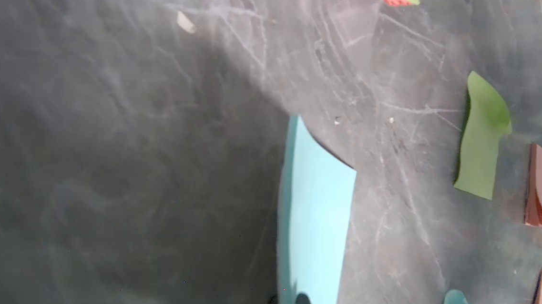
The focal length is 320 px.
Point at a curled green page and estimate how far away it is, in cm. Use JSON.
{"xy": [481, 139], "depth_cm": 23.1}
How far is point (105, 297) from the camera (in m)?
0.079
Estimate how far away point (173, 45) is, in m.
0.087
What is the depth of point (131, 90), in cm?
8.1
